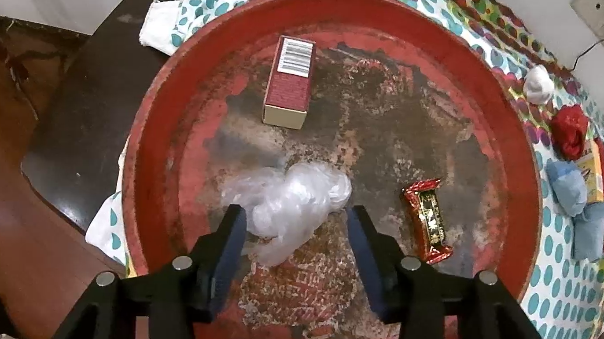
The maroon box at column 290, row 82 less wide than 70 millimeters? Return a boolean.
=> true
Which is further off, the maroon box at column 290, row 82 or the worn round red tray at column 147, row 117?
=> the maroon box
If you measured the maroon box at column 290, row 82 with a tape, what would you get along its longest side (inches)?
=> 2.7 inches
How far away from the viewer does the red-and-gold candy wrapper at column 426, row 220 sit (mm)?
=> 165 millimeters
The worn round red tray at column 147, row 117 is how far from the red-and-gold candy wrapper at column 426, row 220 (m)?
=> 0.196 meters
